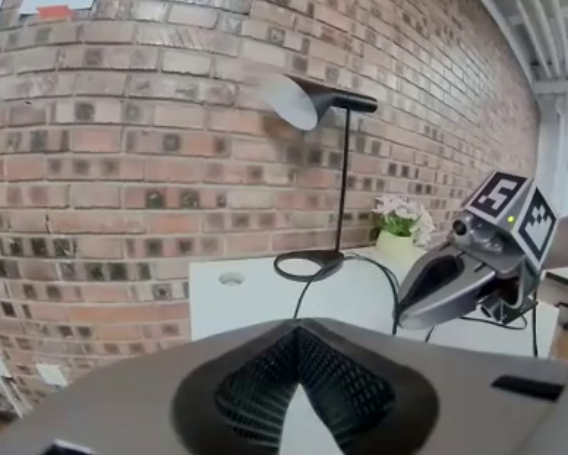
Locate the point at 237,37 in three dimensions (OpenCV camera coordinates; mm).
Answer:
(-115, -445, 409)

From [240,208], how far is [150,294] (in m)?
0.322

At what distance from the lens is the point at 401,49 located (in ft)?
1.912

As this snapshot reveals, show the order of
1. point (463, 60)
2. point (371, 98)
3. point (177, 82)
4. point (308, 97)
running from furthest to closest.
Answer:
point (463, 60) → point (371, 98) → point (177, 82) → point (308, 97)

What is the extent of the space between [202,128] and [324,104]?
0.273m

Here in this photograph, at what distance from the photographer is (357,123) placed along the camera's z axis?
0.604m

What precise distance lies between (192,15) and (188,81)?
0.544ft

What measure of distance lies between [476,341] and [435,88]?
930 mm

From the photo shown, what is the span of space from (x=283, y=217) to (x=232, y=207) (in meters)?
0.143

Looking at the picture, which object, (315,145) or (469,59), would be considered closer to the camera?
(315,145)

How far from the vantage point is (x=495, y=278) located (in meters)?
0.152

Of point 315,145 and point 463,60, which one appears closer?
point 315,145

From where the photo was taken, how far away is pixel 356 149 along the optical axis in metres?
0.629

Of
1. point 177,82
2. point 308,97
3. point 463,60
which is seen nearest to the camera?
point 308,97

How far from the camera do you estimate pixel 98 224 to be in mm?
421

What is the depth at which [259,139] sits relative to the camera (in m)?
0.510

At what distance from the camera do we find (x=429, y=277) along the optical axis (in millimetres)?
220

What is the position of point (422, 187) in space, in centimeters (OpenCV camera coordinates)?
(57.3, -15.8, 81.1)

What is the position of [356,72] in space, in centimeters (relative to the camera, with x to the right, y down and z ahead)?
(21.4, -46.4, 54.9)

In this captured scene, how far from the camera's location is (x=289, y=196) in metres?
0.586

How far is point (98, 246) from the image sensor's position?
43.2 cm

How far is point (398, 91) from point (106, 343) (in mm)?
1202

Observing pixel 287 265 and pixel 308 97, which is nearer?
pixel 308 97
